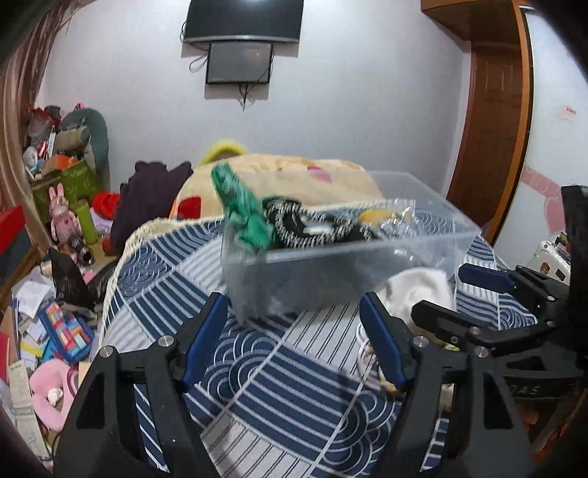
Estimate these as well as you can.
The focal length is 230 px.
Q: Is the spot at pixel (450, 86) or is the spot at pixel (402, 345) the farther one from the camera? Answer in a sentence.
A: My answer is the spot at pixel (450, 86).
Q: I need to know: is the spot at pixel (359, 180) over 20 cm from the camera? Answer yes or no.
A: yes
Q: What is the depth value of the spot at pixel (296, 111) (centimeters)? Answer in a sentence.
A: It's 135.9 cm away.
Q: Looking at this photo, what's the depth of the spot at pixel (277, 262) (centimeters)? Answer in a sentence.
A: That's 14.8 cm.
Q: For this image, determine the depth of the spot at pixel (330, 183). I need it in centimeters. Tell me briefly.
A: Close to 30.3 cm.
